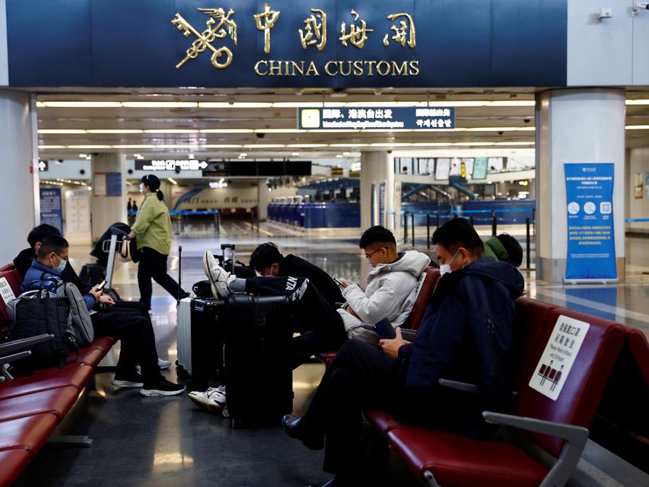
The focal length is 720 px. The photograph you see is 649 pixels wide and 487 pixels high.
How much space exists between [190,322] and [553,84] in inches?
305

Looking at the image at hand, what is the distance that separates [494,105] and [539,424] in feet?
39.7

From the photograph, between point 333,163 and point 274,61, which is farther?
point 333,163

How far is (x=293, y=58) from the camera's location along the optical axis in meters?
10.8

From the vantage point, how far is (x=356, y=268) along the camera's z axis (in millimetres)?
14137

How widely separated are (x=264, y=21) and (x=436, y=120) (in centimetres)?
345

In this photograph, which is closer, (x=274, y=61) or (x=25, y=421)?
(x=25, y=421)

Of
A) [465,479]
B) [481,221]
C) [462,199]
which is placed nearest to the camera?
[465,479]

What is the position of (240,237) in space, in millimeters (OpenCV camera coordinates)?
(-3278, -252, 28098)

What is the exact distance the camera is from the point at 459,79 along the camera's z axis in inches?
432

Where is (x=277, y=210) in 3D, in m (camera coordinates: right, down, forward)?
(-3.05, -2.14, 46.80)

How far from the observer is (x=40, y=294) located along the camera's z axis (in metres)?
4.36

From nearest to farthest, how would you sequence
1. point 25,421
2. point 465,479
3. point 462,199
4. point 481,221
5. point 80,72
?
point 465,479 < point 25,421 < point 80,72 < point 481,221 < point 462,199

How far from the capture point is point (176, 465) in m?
3.81

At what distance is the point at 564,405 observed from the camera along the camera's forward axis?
2.72 metres

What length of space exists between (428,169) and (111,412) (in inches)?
1606

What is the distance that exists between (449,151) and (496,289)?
81.8 feet

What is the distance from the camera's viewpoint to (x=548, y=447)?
2.78m

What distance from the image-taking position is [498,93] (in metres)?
12.1

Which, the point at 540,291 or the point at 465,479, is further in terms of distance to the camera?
the point at 540,291

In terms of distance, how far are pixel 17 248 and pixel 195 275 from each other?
337cm

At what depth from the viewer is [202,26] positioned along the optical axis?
10.5 metres

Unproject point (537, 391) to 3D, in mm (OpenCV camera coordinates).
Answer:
(866, 602, 2936)
